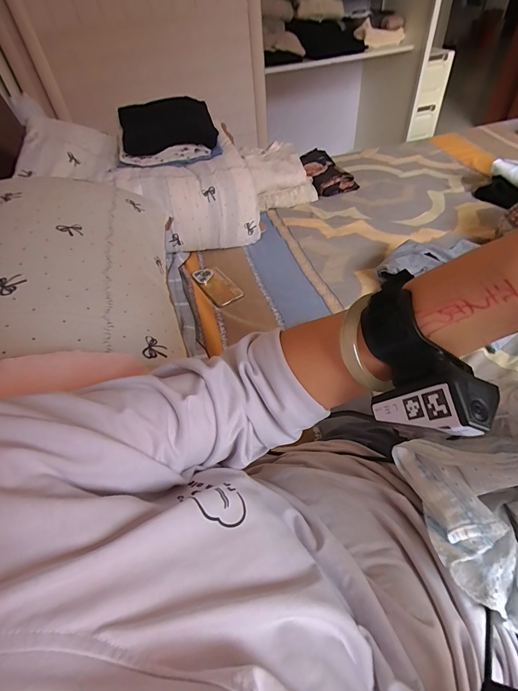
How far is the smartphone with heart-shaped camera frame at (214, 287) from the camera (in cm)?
86.6
